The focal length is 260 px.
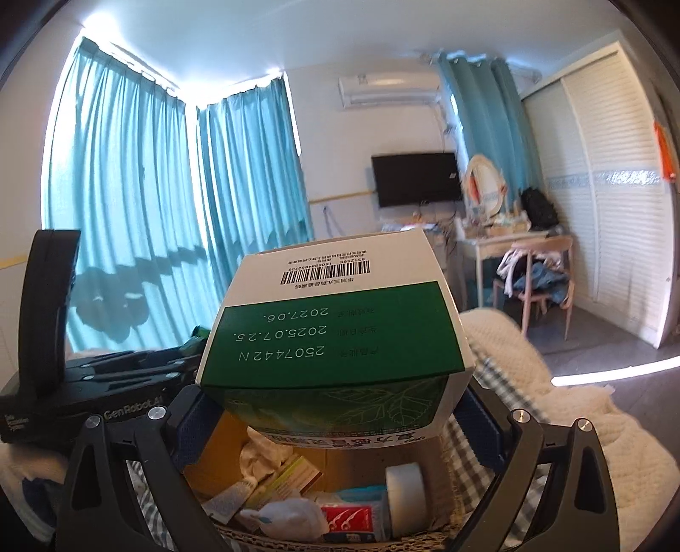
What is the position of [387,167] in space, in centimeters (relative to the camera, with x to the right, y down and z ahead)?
(38.6, -92.6, 191.5)

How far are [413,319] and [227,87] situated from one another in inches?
109.87

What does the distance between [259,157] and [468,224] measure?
1.861 meters

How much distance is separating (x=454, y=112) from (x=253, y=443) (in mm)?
2612

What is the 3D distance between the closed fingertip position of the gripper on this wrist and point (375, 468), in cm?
24.0

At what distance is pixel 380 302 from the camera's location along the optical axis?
0.302 ft

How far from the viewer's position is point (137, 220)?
119.1 centimetres

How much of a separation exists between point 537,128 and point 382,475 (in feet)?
9.556

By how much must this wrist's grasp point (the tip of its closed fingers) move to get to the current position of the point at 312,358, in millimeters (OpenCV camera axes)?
(-9, -13, -48)

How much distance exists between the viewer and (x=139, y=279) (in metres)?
1.167

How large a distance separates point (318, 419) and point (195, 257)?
218.8cm

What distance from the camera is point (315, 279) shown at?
0.106 m

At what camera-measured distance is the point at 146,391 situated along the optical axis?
92 millimetres

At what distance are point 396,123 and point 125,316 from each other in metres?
2.360

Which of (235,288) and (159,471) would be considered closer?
(159,471)

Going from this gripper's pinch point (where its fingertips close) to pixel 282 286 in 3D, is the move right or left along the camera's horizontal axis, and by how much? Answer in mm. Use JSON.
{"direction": "left", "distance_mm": 24}

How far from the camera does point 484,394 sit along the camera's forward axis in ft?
0.266

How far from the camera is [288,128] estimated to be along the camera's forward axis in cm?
194.8

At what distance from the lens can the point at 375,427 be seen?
9.4cm

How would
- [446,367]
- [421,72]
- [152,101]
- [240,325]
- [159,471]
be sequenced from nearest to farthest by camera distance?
1. [159,471]
2. [446,367]
3. [240,325]
4. [152,101]
5. [421,72]

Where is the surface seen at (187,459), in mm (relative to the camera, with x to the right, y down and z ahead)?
(-53, 61, 66)

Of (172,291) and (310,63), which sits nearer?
(172,291)

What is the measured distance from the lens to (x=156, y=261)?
134.8cm

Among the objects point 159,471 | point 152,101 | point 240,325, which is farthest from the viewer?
point 152,101

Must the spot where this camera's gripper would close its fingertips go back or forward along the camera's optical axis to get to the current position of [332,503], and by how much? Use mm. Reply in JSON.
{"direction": "forward", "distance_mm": 65}

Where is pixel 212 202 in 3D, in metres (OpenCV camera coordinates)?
(-1.131, -0.738, 2.087)

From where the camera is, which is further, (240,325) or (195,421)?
(240,325)
